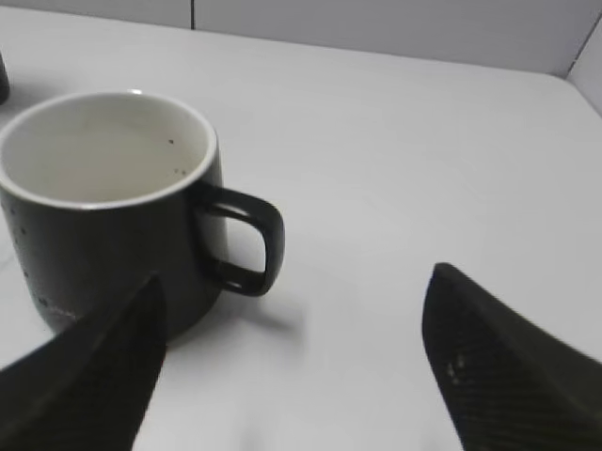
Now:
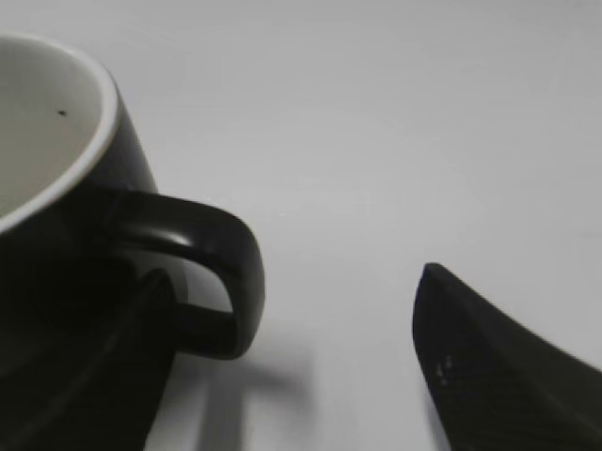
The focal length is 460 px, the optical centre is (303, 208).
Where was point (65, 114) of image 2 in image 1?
[173, 142]
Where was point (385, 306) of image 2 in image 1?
[359, 290]
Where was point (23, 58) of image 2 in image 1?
[156, 108]
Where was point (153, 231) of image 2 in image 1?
[229, 207]
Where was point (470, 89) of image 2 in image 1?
[443, 150]
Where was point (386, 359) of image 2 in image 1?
[355, 321]
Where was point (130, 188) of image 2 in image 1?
[215, 185]
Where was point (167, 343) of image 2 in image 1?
on the gripper
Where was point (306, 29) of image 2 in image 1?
[323, 95]
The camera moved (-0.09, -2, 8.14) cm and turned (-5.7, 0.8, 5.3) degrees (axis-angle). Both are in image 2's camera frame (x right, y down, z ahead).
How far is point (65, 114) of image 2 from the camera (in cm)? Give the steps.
Match in image 1: (173, 142)
Lens distortion: small
With the camera's turn undone = (173, 142) rotated by (5.7, -0.8, -5.3) degrees = (156, 107)
Shift in x = 156 − 65 = 91 px
Pixels from centre = 156 − 303 = -147 px
Depth = (focal length × move right − pixels from centre × move ahead) ÷ shift = (460 × (-0.09) − (-147) × 8.14) ÷ 91 = (-41.4 − (-1196.58)) ÷ 91 = 1155.18 ÷ 91 = 12.7 cm
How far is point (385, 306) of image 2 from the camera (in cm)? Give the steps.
Match in image 1: (359, 290)
Lens distortion: small
With the camera's turn undone = (359, 290) rotated by (5.7, -0.8, -5.3) degrees = (357, 238)
Shift in y = 238 − 306 = -68 px
Pixels from centre = 238 − 208 = 30 px
Depth = (focal length × move down − pixels from centre × move ahead) ÷ shift = (460 × (-2) − 30 × 8.14) ÷ (-68) = (-920 − 244.2) ÷ (-68) = -1164.2 ÷ (-68) = 17.1 cm
